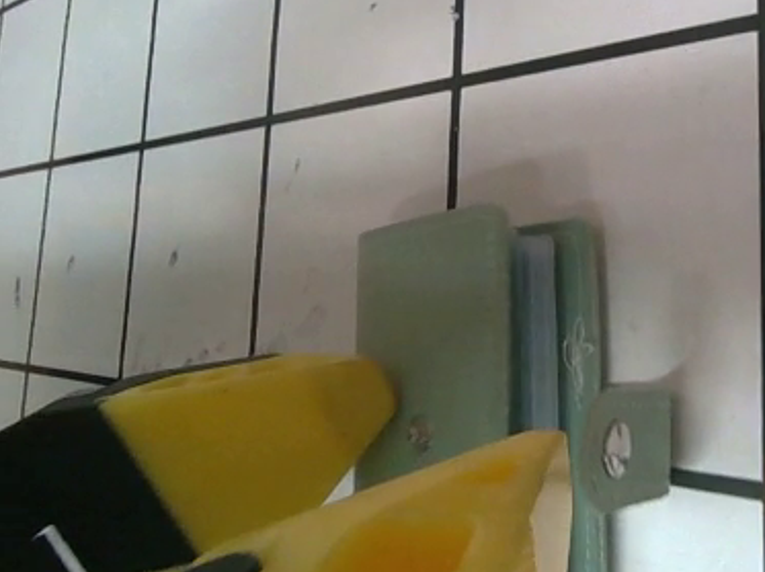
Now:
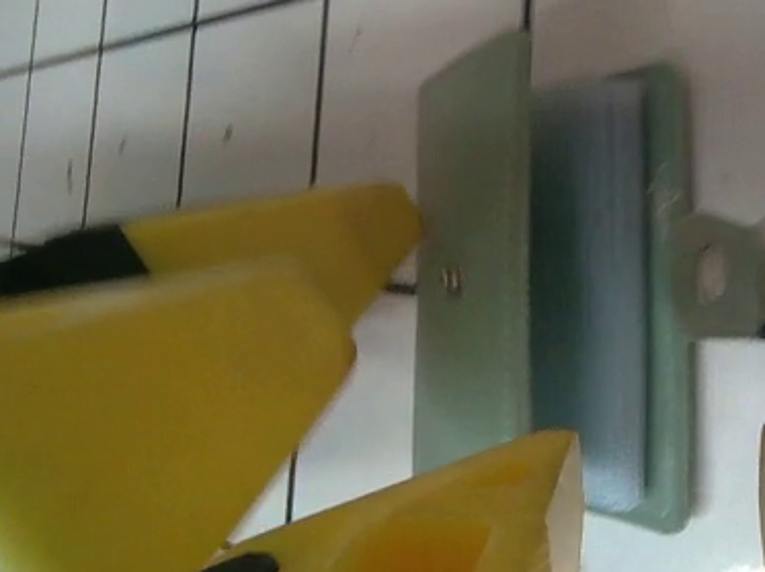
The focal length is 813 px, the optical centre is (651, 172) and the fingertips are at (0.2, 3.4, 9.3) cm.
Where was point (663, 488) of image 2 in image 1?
out of view
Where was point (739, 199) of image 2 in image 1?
[646, 349]
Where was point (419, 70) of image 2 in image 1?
[355, 205]
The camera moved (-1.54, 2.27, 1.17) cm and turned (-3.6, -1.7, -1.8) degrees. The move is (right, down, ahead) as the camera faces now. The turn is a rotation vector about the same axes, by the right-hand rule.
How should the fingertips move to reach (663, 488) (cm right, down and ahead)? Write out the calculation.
Match in image 1: out of view, so can't triangulate
Depth ≈ 18.0 cm
Right of the camera = (x - centre x) × depth / focal length = (663 - 651) × 18.0 / 813 = 0.3 cm
Down from the camera = (y - centre y) × depth / focal length = (488 - 172) × 18.0 / 813 = 7.0 cm
From the fingertips = (right, down, depth) - fingertips = (0.3, 7.0, 18.0) - (0.2, 3.4, 9.3) = (0.1, 3.6, 8.7) cm
Between the fingers? no
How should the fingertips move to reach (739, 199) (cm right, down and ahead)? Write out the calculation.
Match in image 1: (646, 349)
Lens distortion: small
With the camera's turn undone = (646, 349) rotated by (3.6, 1.7, 1.8) degrees = (665, 296)
Parallax in y = 296 - 199 = 97 px
Pixels from centre = 296 - 172 = 124 px
Depth = (focal length × move down - pixels from centre × move ahead) / parallax = (813 × 2.27 - 124 × 1.17) / 97 = (1845.51 - 145.08) / 97 = 1700.43 / 97 = 17.5 cm
Right of the camera = (x - centre x) × depth / focal length = (739 - 651) × 17.5 / 813 = 1.9 cm
Down from the camera = (y - centre y) × depth / focal length = (199 - 172) × 17.5 / 813 = 0.6 cm
From the fingertips = (right, down, depth) - fingertips = (1.9, 0.6, 17.5) - (0.2, 3.4, 9.3) = (1.7, -2.8, 8.2) cm
Between the fingers? no
